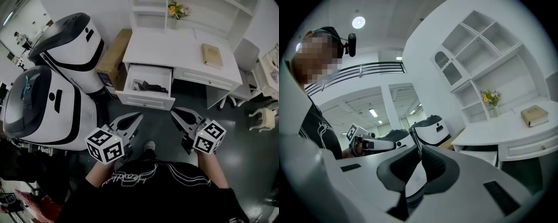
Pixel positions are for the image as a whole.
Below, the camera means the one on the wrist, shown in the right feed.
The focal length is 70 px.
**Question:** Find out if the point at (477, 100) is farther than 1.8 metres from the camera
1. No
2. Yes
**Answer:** 1. No

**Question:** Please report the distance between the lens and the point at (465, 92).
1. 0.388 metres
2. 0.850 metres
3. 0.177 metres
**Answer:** 2. 0.850 metres

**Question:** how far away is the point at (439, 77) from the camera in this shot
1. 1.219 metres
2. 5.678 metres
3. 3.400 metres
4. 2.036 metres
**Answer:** 1. 1.219 metres

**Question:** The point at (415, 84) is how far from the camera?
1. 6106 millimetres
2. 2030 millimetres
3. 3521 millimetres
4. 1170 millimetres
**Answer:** 2. 2030 millimetres

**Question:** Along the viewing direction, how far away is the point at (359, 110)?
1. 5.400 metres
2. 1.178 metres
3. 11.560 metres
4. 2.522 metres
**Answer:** 4. 2.522 metres

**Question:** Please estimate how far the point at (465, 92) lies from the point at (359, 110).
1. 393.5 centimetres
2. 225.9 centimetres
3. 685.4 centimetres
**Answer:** 1. 393.5 centimetres

